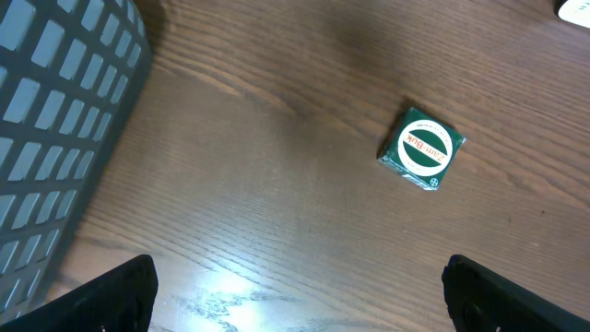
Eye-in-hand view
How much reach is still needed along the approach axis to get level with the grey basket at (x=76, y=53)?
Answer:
13.7 cm from the fingertips.
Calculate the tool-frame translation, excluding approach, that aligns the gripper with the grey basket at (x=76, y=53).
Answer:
Move 14.5 cm left and 5.3 cm up.
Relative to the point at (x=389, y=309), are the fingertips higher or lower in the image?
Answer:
In the image, the fingertips appear higher than the point at (x=389, y=309).
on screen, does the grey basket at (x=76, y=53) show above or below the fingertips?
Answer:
The grey basket at (x=76, y=53) appears above the fingertips in the 2D image.
